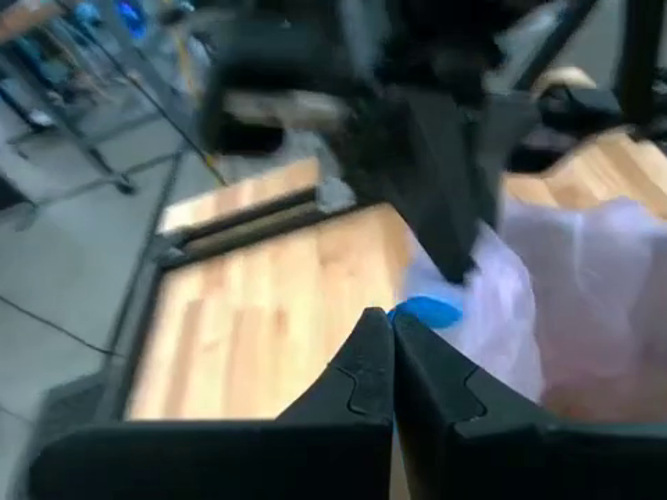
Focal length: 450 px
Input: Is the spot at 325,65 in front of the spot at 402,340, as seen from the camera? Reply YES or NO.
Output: NO
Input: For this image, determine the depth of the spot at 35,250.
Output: It's roughly 2770 millimetres from the lens.
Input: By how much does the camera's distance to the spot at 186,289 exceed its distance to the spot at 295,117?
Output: Looks like 522 millimetres.
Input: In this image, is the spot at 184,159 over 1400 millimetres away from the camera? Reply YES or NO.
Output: YES
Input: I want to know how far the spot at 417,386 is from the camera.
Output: Depth: 73 millimetres.
